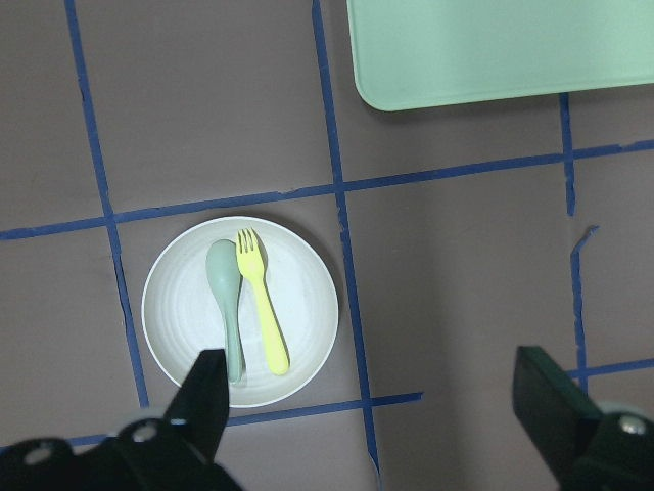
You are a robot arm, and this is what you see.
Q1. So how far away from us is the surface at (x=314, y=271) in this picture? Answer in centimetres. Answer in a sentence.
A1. The camera is 49.8cm from the surface at (x=314, y=271).

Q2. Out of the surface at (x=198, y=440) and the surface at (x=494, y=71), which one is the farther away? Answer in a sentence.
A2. The more distant is the surface at (x=494, y=71).

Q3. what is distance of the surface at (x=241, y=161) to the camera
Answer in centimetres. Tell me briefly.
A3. Roughly 48.6cm from the viewpoint.

